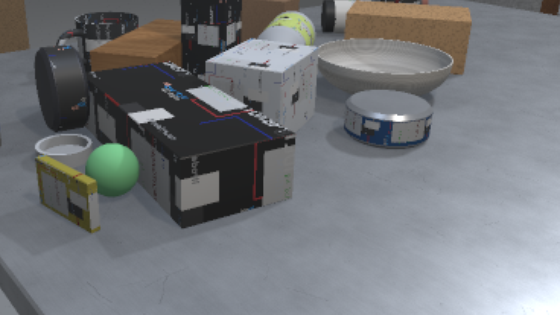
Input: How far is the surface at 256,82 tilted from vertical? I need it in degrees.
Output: 0
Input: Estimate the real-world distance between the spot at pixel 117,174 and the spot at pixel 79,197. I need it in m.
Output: 0.042
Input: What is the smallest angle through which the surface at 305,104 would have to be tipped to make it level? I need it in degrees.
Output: 90
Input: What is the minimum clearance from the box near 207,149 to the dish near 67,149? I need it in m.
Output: 0.014
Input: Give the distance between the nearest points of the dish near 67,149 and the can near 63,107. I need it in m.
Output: 0.014
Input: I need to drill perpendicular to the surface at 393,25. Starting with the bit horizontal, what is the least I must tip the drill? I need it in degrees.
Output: 1
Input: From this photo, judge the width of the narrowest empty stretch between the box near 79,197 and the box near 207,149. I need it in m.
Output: 0.052
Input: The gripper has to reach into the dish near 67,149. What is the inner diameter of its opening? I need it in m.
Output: 0.043
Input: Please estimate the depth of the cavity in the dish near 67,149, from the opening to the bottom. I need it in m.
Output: 0.010
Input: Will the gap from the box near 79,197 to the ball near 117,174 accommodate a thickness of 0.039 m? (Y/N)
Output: N.
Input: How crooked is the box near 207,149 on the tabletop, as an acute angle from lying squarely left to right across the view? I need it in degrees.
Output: 56
